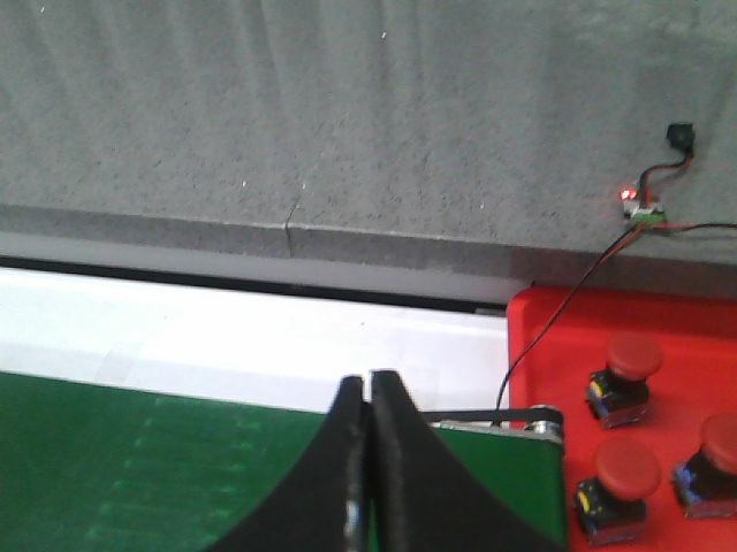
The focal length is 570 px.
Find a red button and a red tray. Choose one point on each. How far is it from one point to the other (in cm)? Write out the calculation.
Red button: pixel (628, 468), depth ≈ 33.7 cm
Red tray: pixel (694, 385), depth ≈ 46.4 cm
Gap across the image ≈ 11.5 cm
Depth gap = 46.4 − 33.7 = 12.7 cm
Straight-line distance = √(gap across the image² + depth gap²) = √(11.5² + 12.7²) = 17.1 cm
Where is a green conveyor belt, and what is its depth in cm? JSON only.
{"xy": [108, 468], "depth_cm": 36.7}
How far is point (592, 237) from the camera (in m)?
0.466
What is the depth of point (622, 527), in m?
0.360
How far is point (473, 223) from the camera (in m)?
0.487
